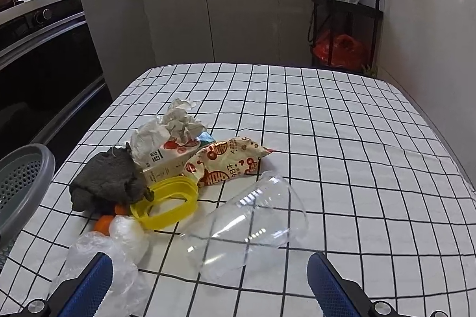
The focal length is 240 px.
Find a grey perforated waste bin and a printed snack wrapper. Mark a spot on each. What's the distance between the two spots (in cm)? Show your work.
Grey perforated waste bin: pixel (12, 188), depth: about 43.0 cm
Printed snack wrapper: pixel (225, 160), depth: about 27.8 cm
Gap across the image: about 48.4 cm
Depth gap = 43.0 - 27.8 = 15.2 cm
Distance = sqrt(gap across the image^2 + depth gap^2) = sqrt(48.4^2 + 15.2^2) = 50.7 cm
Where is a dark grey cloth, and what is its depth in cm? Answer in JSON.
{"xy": [111, 179], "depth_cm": 25.7}
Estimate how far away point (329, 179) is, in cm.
27.2
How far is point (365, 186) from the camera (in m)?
0.256
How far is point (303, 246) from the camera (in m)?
0.220
